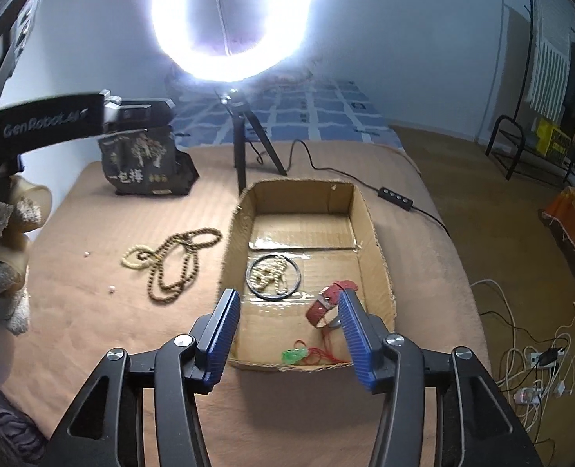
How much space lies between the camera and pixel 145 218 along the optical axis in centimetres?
40.9

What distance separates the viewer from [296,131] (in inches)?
26.09

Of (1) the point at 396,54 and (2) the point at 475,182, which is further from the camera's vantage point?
(1) the point at 396,54

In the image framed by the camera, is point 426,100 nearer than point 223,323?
No

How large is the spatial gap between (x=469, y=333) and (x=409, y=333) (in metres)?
0.098

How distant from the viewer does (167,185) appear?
1.420ft

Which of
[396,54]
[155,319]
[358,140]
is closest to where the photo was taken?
[155,319]

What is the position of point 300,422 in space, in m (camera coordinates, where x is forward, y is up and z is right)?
(0.189, -0.193, 0.013)

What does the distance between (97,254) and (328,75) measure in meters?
1.556

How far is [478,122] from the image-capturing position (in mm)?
1305

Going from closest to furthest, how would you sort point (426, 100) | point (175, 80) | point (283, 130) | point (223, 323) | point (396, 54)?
point (223, 323)
point (283, 130)
point (175, 80)
point (396, 54)
point (426, 100)

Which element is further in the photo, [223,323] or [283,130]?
[283,130]

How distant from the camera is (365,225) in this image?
0.310 metres

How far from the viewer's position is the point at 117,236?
37.7 cm

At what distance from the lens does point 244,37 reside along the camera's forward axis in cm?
26.5

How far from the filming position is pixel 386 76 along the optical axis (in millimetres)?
1249

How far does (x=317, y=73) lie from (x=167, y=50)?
32.96 inches

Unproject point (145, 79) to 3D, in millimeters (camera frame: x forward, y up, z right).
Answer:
(776, 689, -638)

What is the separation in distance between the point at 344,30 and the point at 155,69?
1111mm

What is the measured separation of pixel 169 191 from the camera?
44.4 centimetres

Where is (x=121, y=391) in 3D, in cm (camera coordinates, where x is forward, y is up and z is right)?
(4.7, -4.7, -4.9)

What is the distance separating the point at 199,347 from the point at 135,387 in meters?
0.030

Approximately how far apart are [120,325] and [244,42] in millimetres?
445
